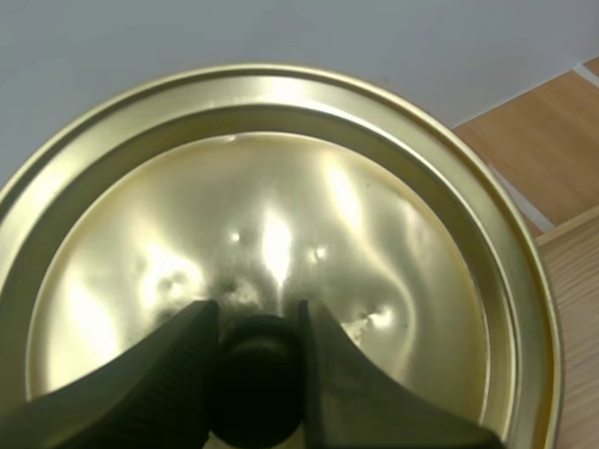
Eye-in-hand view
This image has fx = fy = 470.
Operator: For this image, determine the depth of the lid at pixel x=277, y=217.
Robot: 0.146 metres
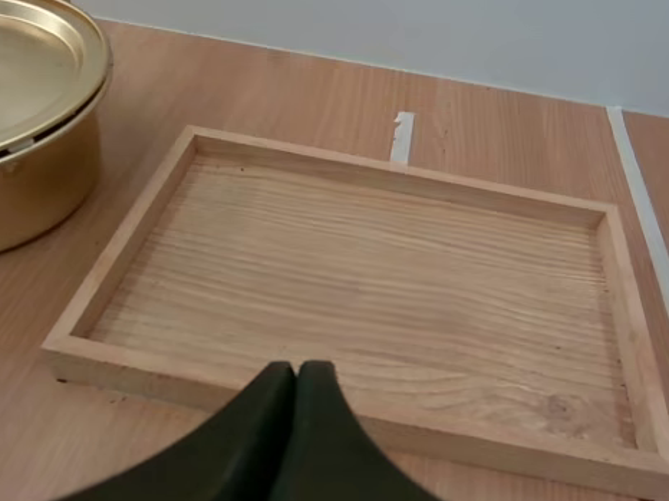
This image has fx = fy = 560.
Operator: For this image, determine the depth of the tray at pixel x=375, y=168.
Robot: 0.326 metres
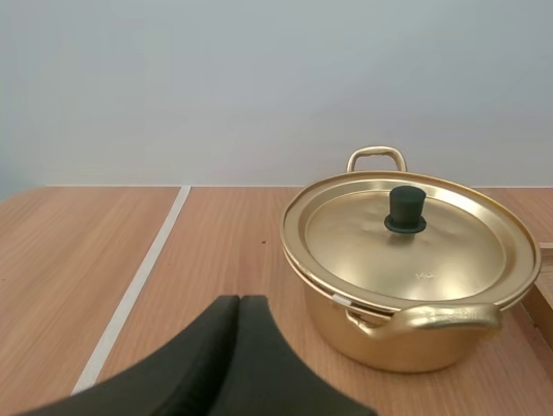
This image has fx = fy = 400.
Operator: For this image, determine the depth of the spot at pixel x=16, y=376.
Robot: 0.267 metres
